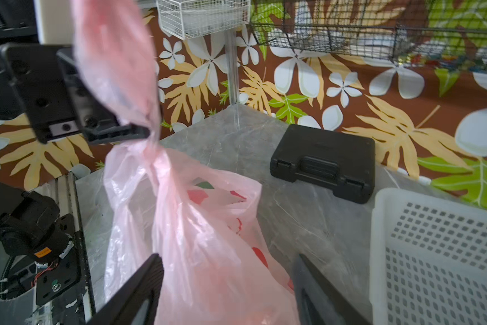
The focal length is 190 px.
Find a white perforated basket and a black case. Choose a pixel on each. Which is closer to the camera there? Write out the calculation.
White perforated basket: pixel (196, 12), depth ~ 53.7 cm
Black case: pixel (326, 158), depth ~ 47.1 cm
Depths: 47.1 < 53.7
Closer to the camera: black case
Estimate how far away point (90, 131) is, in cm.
14.5
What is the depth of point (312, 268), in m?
0.081
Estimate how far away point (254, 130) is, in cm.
72.3
